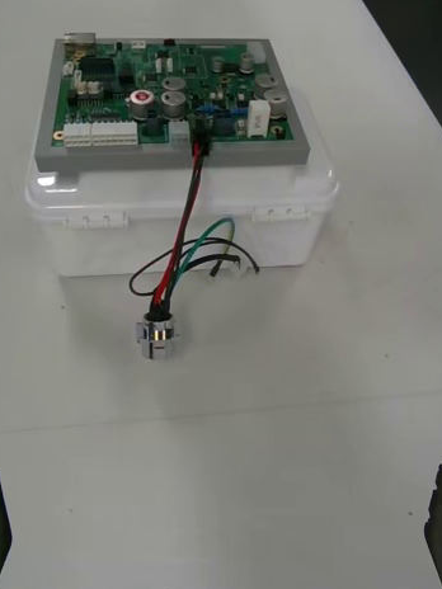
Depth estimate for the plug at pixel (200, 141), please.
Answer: approximately 34.0 cm
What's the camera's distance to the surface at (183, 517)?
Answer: approximately 35.5 cm
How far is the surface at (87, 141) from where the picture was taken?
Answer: approximately 33.8 cm
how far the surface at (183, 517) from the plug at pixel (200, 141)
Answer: approximately 26.1 cm
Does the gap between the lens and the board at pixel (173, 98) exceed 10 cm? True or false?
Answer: true
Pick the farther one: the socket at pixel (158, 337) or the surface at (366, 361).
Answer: the surface at (366, 361)
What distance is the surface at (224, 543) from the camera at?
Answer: approximately 34.7 cm
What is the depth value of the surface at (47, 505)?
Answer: approximately 35.2 cm
